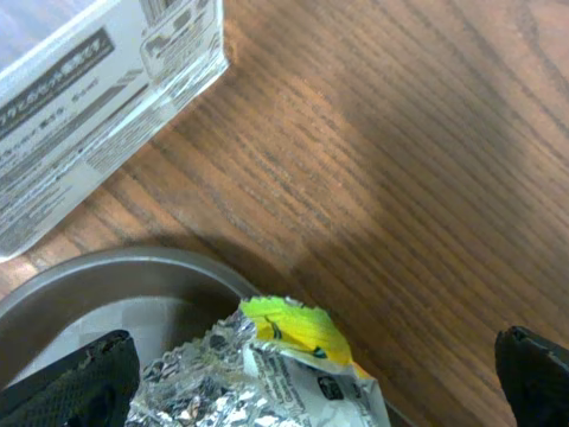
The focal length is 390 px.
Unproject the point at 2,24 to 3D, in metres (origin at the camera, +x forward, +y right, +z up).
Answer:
(0.140, -0.096, 0.065)

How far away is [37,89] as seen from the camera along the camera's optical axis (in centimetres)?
7.6

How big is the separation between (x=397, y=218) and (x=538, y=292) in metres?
0.064

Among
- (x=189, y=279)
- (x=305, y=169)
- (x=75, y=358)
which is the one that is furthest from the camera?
(x=305, y=169)

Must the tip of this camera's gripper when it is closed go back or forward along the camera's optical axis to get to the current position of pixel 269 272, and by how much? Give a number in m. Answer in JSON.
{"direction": "forward", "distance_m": 0.040}

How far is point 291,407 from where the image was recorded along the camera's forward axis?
81mm

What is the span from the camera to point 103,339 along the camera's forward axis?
89mm

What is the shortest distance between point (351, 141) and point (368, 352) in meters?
0.078

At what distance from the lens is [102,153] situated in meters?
0.114

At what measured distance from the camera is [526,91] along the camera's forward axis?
0.163m

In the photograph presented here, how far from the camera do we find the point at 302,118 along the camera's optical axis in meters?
0.149

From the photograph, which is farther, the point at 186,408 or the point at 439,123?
the point at 439,123

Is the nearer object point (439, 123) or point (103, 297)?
point (103, 297)

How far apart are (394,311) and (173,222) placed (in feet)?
0.275

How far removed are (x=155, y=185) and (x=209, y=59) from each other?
1.82 inches

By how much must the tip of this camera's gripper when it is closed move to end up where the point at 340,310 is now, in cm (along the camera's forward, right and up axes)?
(3.9, 1.3, 0.0)

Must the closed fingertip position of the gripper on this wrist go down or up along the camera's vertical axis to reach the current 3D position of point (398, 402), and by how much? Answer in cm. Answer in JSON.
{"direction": "down", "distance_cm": 3.1}

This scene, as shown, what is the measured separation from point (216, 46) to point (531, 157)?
0.134m

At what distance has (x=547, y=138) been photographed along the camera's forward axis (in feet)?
0.522

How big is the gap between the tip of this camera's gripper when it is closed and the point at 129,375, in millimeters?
44

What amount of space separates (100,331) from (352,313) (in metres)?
0.082

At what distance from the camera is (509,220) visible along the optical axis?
14.9 centimetres

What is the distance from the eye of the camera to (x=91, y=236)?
0.131 metres

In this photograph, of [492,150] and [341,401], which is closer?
[341,401]

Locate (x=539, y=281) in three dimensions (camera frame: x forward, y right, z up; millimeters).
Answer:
(144, 101, -27)

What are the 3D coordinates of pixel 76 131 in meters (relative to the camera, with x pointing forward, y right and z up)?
(0.095, -0.049, 0.020)

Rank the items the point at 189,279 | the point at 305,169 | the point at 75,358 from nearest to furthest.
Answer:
the point at 75,358 → the point at 189,279 → the point at 305,169
